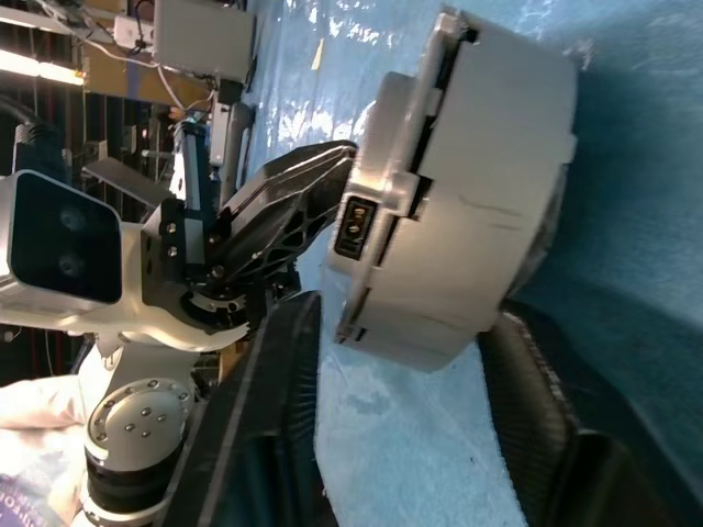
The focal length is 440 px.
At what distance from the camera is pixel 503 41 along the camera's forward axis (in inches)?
3.21

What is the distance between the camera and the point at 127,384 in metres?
0.238

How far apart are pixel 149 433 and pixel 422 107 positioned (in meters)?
0.249

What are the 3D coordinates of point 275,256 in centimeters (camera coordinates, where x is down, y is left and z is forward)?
(-0.3, 2.6, 16.0)

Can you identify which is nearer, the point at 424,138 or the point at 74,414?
the point at 424,138

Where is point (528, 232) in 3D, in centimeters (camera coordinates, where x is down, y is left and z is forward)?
(-0.6, -3.3, 7.8)

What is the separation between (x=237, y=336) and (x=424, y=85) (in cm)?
13.8

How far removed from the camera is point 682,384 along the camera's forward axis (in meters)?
0.081

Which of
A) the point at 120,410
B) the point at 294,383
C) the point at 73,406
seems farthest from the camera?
the point at 73,406

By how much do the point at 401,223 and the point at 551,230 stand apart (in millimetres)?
33

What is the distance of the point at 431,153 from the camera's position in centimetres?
7.9

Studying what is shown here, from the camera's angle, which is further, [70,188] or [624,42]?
[70,188]

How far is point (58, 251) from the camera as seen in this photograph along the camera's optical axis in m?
0.142

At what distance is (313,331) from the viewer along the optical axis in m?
0.085

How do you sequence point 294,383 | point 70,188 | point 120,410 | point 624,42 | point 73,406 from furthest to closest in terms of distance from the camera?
point 73,406, point 120,410, point 70,188, point 624,42, point 294,383

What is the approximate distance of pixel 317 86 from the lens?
351mm

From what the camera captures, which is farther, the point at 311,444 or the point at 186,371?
the point at 186,371

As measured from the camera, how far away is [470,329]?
0.290 ft

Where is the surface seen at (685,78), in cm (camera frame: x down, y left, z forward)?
(-3.7, -6.7, 8.4)

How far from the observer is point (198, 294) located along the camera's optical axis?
0.173m

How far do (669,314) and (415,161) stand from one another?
5.9 cm

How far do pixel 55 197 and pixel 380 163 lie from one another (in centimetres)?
12.4

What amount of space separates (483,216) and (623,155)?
42mm
